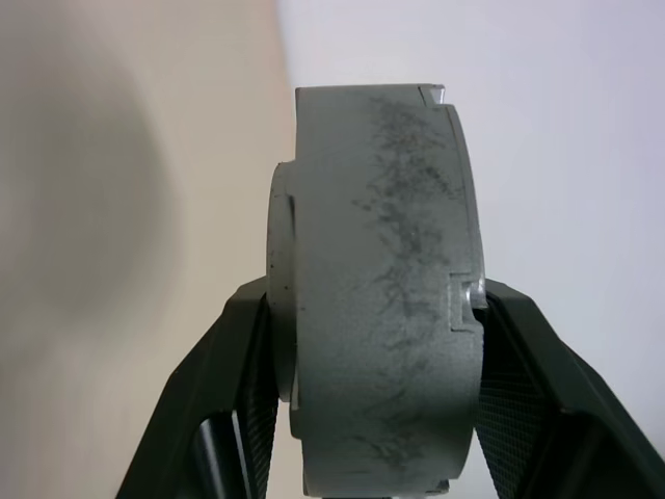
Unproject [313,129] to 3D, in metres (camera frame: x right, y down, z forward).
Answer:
(-0.004, -0.024, 0.079)

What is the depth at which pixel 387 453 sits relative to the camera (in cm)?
7.2

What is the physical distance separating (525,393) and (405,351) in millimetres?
20

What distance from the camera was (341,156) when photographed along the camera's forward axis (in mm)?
76

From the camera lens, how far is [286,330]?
0.076 metres

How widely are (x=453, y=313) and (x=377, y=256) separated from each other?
0.015 metres

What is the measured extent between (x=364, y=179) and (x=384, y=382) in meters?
0.035

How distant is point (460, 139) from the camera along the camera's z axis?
7.7 centimetres

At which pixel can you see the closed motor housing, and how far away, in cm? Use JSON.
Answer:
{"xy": [377, 287], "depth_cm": 6.6}

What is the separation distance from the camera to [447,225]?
0.230 ft

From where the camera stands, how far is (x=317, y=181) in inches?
2.88

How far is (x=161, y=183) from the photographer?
21.4 centimetres

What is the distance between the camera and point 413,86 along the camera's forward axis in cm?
8.8

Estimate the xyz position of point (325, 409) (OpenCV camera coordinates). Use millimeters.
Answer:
(-1, 26, 67)
